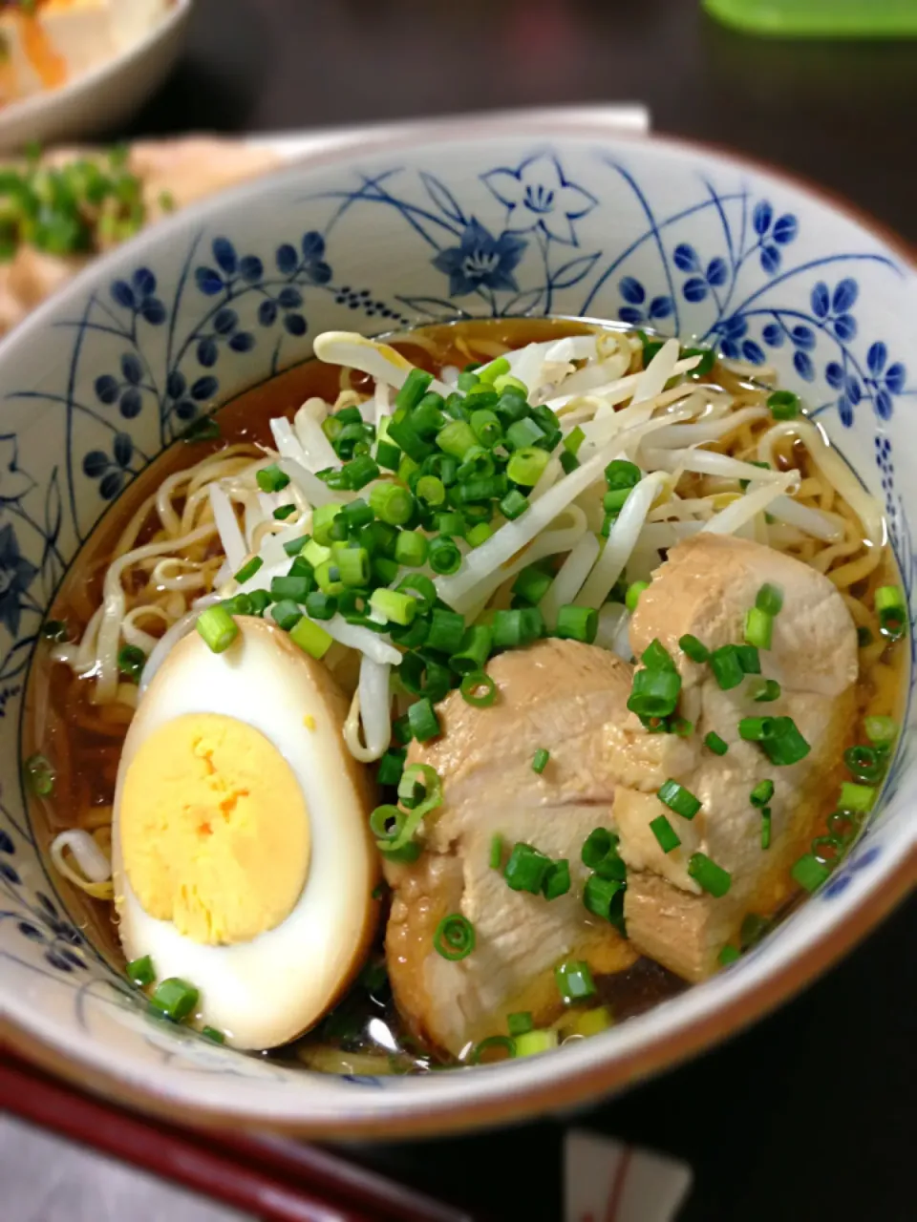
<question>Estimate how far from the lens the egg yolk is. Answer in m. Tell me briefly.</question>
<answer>0.184 m.</answer>
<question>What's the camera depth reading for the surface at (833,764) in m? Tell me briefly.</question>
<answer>Looks like 0.194 m.</answer>
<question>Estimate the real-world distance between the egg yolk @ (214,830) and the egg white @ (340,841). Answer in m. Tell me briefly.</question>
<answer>They're about 0.016 m apart.</answer>
